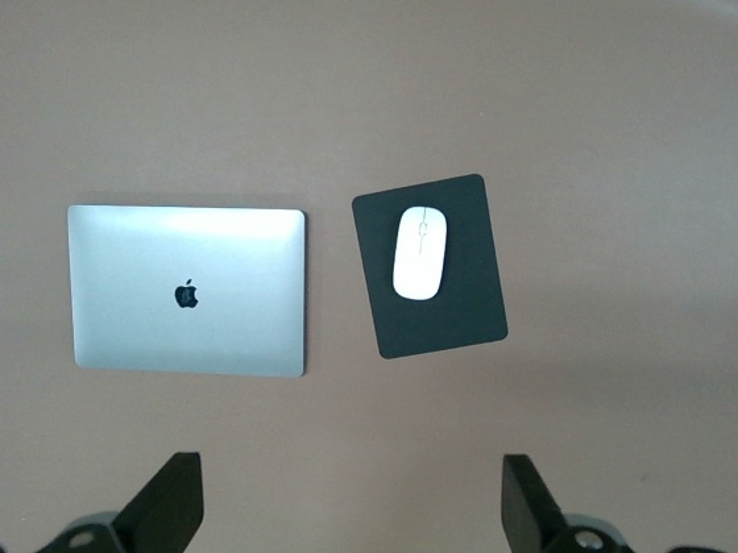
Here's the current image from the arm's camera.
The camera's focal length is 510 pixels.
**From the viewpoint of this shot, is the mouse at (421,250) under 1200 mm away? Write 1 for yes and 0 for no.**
1

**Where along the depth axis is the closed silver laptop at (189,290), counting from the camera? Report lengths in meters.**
Maybe 0.650 m.

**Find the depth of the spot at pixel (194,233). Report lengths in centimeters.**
About 64.2 cm from the camera.

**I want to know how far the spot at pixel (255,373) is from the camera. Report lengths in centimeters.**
Approximately 65.6 cm.

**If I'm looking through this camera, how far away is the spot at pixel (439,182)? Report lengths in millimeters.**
622 mm, roughly.

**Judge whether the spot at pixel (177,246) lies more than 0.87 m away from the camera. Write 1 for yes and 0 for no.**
0

